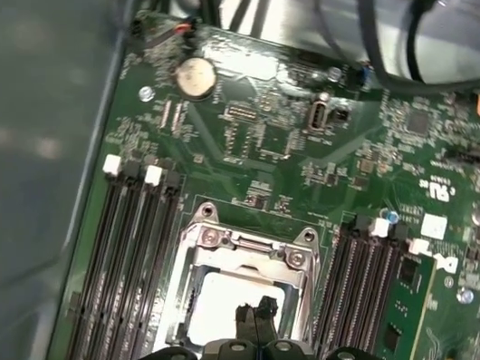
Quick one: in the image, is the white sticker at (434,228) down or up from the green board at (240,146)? down
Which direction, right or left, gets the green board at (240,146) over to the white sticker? right
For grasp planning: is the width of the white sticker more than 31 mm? no
